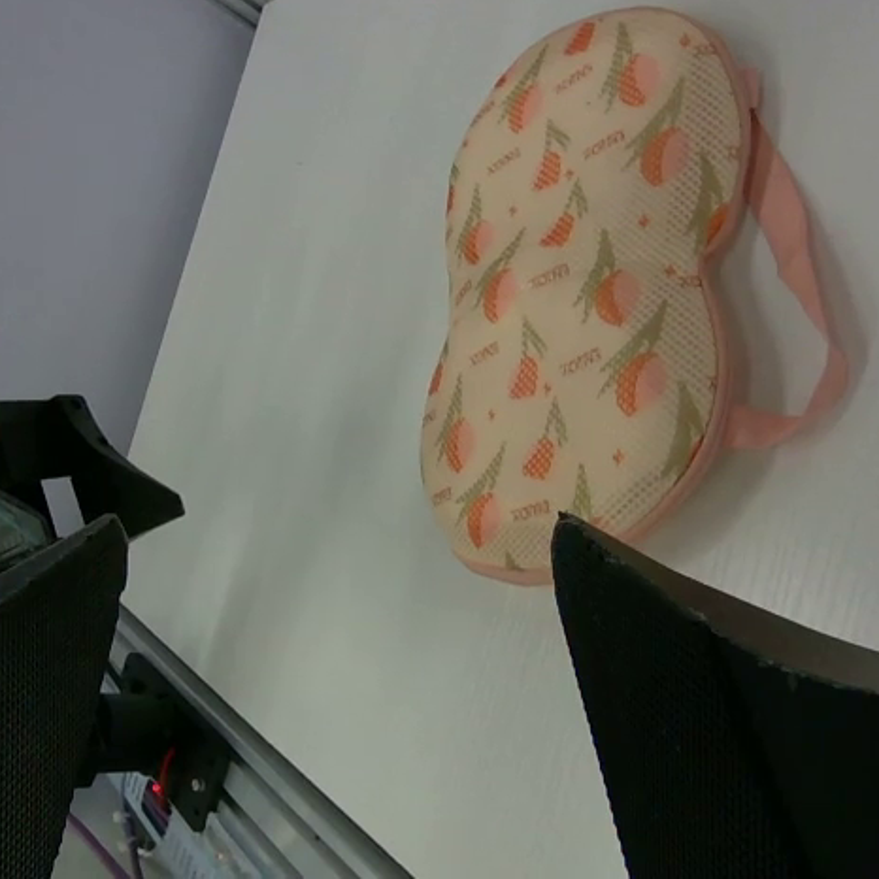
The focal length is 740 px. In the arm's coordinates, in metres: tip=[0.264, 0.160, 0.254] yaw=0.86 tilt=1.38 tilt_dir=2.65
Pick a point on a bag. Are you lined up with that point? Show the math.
Bag: pixel (615, 153)
Where the gripper would land if lowered vertically: (792, 636)
Error right in the image ≈ -0.012 m
Error up in the image ≈ 0.235 m
Image right, in the arm's axes = (cos(yaw), sin(yaw)) = (cos(0.86), sin(0.86)) = (0.652, 0.758)
Image up, in the arm's axes = (-sin(yaw), cos(yaw)) = (-0.758, 0.652)
Move = error right · image right + error up · image up = -0.012 · (0.652, 0.758) + 0.235 · (-0.758, 0.652) = (-0.186, 0.144) m
New position = tip + move = (0.264, 0.160) + (-0.186, 0.144) = (0.078, 0.304) m
Length of the move = √((-0.186)² + 0.144²) = 0.235 m
Lined up (within 0.02 m)? 0.235 ≥ 0.02, so no
